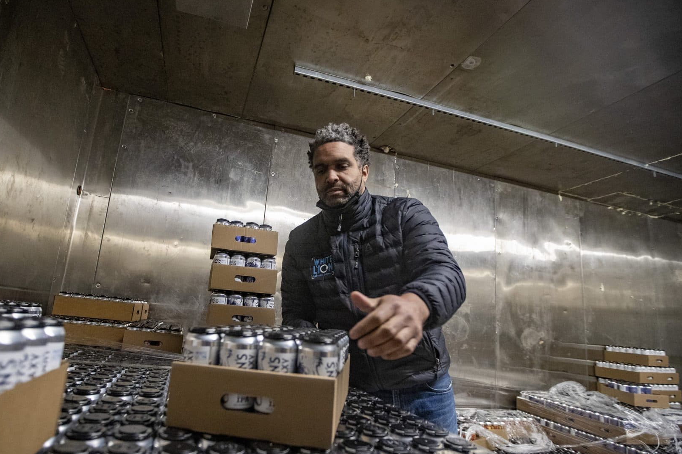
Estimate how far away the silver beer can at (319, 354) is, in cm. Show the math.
Edge pixels: (319, 331), (319, 376)
Physical size ≈ 10.3 cm
Apparent size = 376 − 331 = 45 px
Focal length ≈ 340 px
Distance from the camera = focal length × physical size ÷ apparent size = 340 × 10.3 ÷ 45 = 77.8 cm
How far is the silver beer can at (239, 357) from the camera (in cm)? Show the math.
Edge pixels: (240, 327), (235, 409)
Physical size ≈ 19.2 cm
Apparent size = √((240 − 235)² + (409 − 327)²) = 82 px
Distance from the camera = focal length × physical size ÷ apparent size = 340 × 19.2 ÷ 82 = 79.6 cm
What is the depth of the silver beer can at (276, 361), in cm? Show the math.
Edge pixels: (278, 330), (270, 413)
Physical size ≈ 19.2 cm
Apparent size = √((278 − 270)² + (413 − 330)²) = 83 px
Distance from the camera = focal length × physical size ÷ apparent size = 340 × 19.2 ÷ 83 = 78.7 cm
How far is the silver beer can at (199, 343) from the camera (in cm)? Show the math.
Edge pixels: (201, 326), (201, 364)
Physical size ≈ 8.9 cm
Apparent size = 364 − 326 = 38 px
Distance from the camera = focal length × physical size ÷ apparent size = 340 × 8.9 ÷ 38 = 79.6 cm
